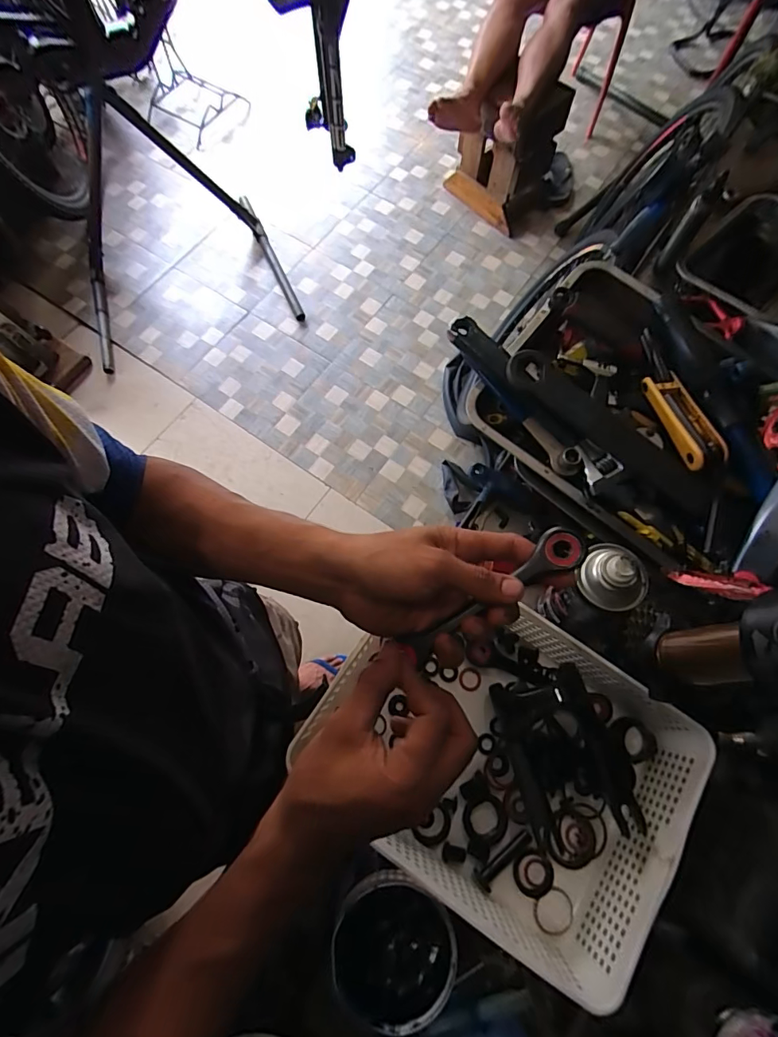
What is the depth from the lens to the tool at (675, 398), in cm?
53.0
